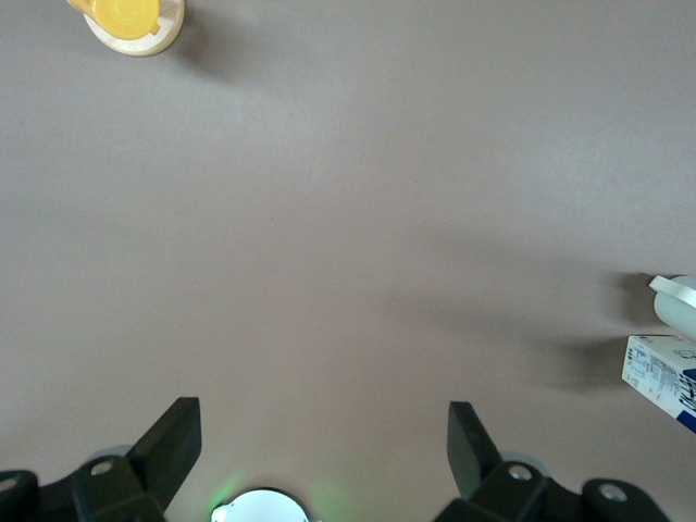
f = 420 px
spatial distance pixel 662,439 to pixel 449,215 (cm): 50
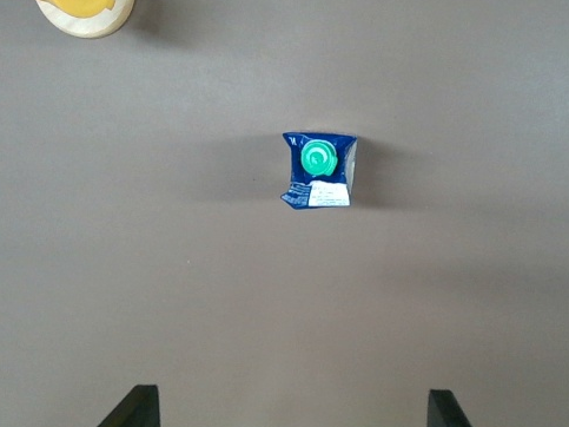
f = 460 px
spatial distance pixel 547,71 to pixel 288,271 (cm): 44
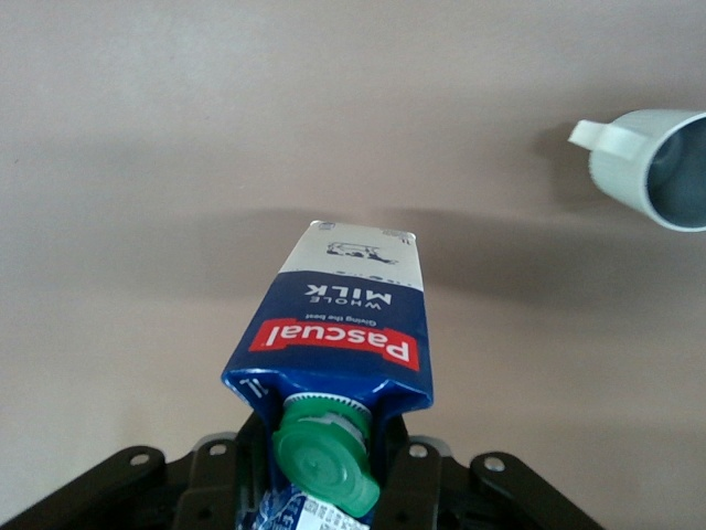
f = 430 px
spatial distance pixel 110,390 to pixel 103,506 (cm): 53
